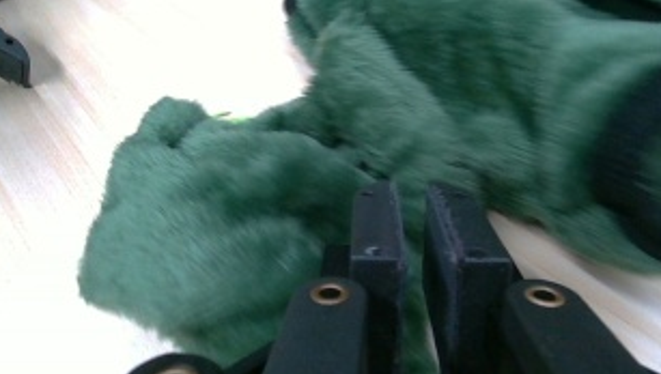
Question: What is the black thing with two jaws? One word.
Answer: Gripper

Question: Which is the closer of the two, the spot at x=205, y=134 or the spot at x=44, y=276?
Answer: That would be the spot at x=205, y=134.

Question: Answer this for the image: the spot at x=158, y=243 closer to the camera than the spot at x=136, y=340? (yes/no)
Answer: Yes.

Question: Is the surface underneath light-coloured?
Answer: Yes, the surface underneath is light-coloured.

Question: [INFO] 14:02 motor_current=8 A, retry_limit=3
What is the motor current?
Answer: The motor current is 8 A.

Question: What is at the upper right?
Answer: Fuzzy green fabric item

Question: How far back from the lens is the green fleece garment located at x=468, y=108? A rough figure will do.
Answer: It's roughly 138 millimetres from the lens.

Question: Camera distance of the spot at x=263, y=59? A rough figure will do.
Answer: Maybe 214 millimetres.

